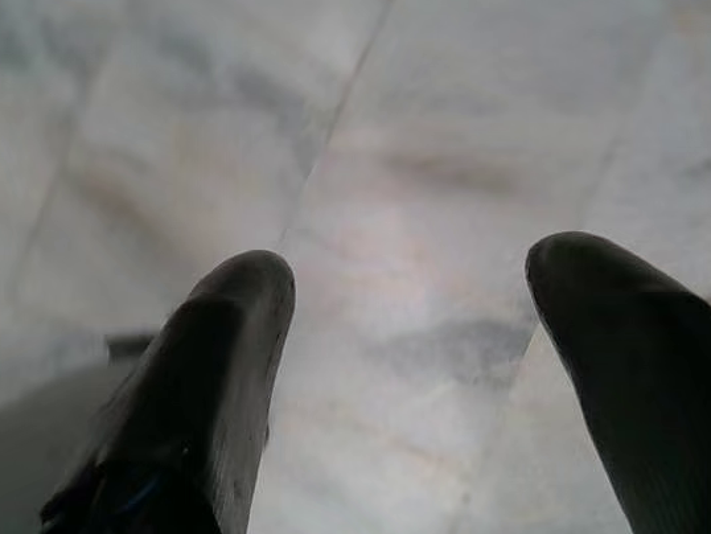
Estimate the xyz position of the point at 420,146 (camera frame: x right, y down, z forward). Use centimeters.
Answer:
(8.0, -14.8, 66.4)

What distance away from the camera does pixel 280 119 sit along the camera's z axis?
0.652 m

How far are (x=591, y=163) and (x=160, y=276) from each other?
1.809 ft

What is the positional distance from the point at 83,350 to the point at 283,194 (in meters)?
0.307

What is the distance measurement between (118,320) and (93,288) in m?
0.049

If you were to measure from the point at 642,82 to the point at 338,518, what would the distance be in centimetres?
66.8

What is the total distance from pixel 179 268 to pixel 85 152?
181 mm

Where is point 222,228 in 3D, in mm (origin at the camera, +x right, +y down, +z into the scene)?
(-162, -47, 649)

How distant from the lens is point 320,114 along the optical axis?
655 mm

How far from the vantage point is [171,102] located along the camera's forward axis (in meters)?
0.644

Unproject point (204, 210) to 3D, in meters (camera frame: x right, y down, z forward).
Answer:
(-0.184, -0.068, 0.648)

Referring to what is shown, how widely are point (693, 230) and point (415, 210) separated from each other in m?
0.355

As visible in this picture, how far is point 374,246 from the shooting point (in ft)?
2.171

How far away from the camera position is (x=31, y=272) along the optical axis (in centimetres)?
63.8

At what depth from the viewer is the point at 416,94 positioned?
663 mm

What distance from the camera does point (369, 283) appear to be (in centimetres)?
66.2

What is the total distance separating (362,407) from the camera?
0.665 m

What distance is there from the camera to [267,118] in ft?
2.136
